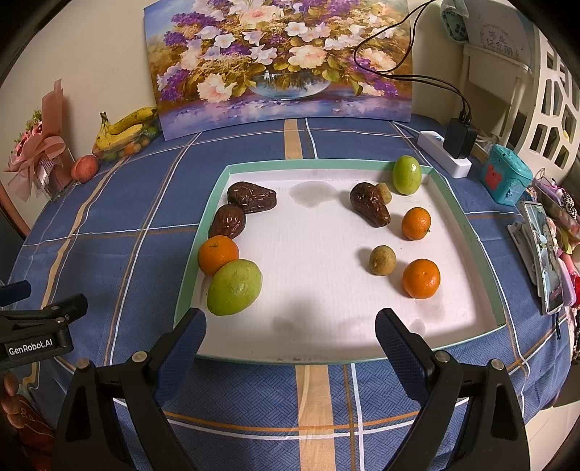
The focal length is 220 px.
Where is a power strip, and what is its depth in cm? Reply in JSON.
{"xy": [444, 154], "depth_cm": 29.1}
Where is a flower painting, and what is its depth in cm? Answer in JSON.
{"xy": [279, 61], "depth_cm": 33.1}
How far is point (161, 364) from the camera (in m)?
0.062
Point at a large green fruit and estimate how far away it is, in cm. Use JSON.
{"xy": [235, 287], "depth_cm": 16.5}
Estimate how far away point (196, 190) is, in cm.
29.3
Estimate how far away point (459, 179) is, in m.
0.282
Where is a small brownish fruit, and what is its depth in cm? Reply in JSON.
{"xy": [382, 259], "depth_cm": 18.1}
